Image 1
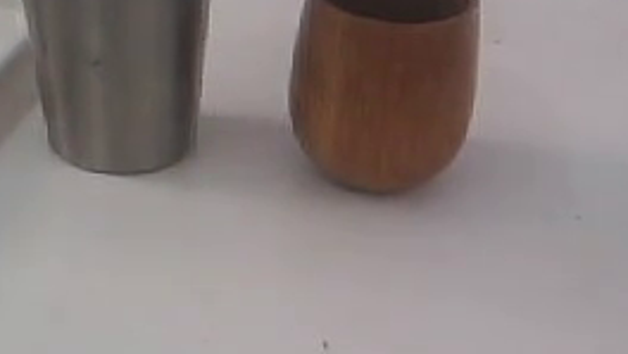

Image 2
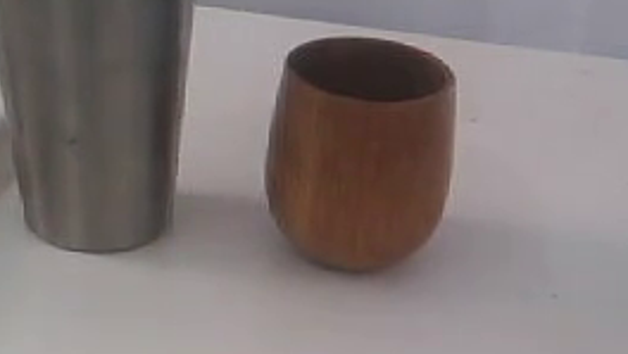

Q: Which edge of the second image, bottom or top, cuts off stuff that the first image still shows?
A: bottom
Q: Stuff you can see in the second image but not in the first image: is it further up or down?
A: up
